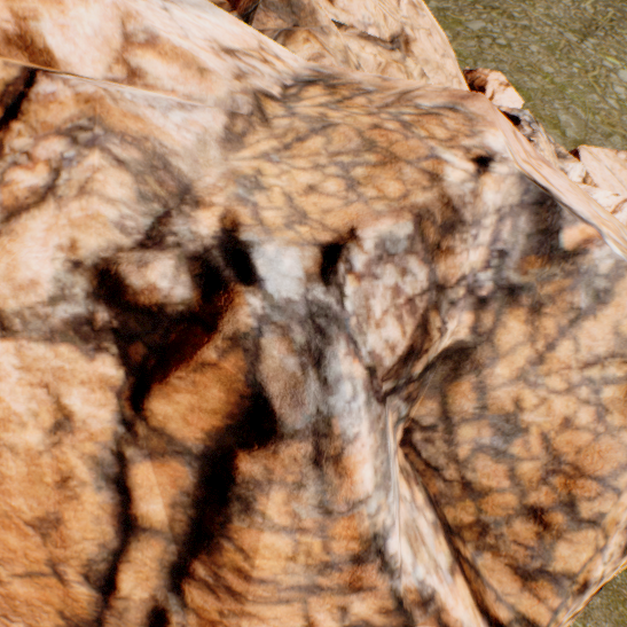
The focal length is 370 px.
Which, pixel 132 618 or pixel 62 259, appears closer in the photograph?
pixel 62 259

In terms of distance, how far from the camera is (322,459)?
110 inches

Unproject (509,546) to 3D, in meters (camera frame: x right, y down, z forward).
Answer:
(2.21, 2.63, 3.98)

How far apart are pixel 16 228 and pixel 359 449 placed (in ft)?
11.4

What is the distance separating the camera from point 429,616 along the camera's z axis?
3.47 meters

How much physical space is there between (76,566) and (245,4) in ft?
46.0

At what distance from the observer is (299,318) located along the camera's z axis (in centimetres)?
292

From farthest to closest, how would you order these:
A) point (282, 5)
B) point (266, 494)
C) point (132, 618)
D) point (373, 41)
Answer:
point (373, 41), point (282, 5), point (132, 618), point (266, 494)

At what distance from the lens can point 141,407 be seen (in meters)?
3.15

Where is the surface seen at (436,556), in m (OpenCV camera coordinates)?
(1.32, 2.63, 3.81)

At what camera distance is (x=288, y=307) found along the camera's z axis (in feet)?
9.67

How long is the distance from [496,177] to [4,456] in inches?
210

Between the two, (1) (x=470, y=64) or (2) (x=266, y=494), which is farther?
(1) (x=470, y=64)

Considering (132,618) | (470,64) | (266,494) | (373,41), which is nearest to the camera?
(266,494)

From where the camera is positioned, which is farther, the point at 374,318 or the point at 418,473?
the point at 418,473

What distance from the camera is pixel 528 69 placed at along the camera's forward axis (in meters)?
19.8

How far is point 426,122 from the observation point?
409 centimetres

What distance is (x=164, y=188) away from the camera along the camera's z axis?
3.39 m

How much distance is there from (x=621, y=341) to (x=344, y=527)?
3.53m

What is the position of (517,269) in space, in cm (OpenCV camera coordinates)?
(216, -45, 389)

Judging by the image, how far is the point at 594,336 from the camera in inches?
154

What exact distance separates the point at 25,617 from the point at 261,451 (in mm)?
3798

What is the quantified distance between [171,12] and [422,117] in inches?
115
